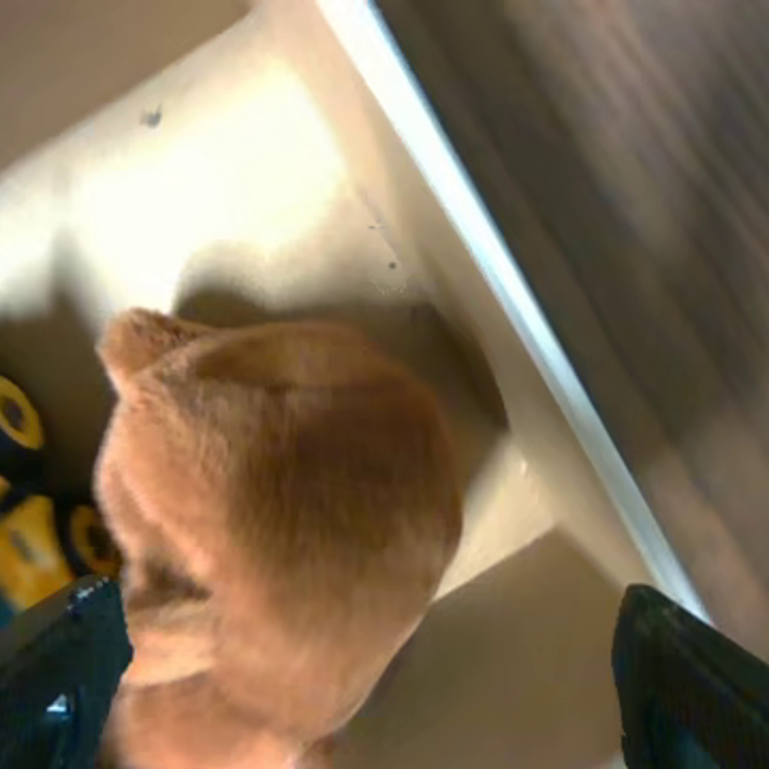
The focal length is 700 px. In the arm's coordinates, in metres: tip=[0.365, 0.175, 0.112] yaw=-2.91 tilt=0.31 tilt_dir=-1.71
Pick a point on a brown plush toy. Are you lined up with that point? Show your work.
Brown plush toy: pixel (278, 498)
Spot straight below the gripper: (335, 519)
Error right in the picture ≈ -0.011 m
Error up in the picture ≈ 0.006 m
Picture right, in the arm's axes = (cos(yaw), sin(yaw)) = (cos(-2.91), sin(-2.91)) = (-0.973, -0.230)
Picture up, in the arm's axes = (-sin(yaw), cos(yaw)) = (0.230, -0.973)
Move = error right * picture right + error up * picture up = -0.011 * (-0.973, -0.230) + 0.006 * (0.230, -0.973) = (0.012, -0.003) m
Target = tip + move = (0.365, 0.175) + (0.012, -0.003) = (0.377, 0.172) m
Distance to move = sqrt(0.012^2 + (-0.003)^2) = 0.012 m
Lined up (within 0.02 m)? 0.012 < 0.02, so yes
